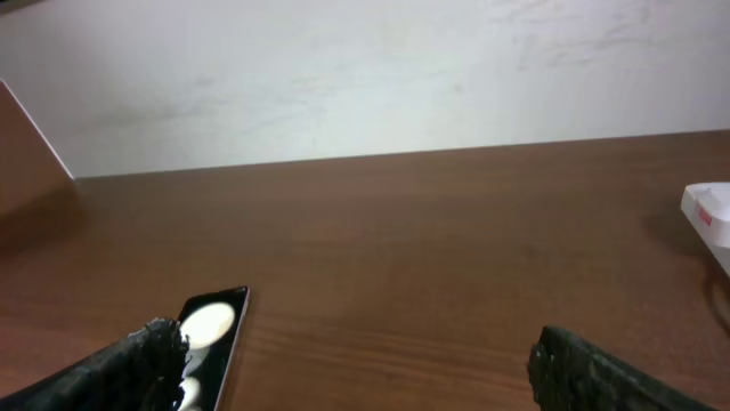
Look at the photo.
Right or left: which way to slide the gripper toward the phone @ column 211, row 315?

left

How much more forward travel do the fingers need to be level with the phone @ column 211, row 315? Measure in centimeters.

21.6 centimeters

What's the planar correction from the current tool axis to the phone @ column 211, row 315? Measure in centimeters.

15.1 centimeters to the left and 18.3 centimeters down

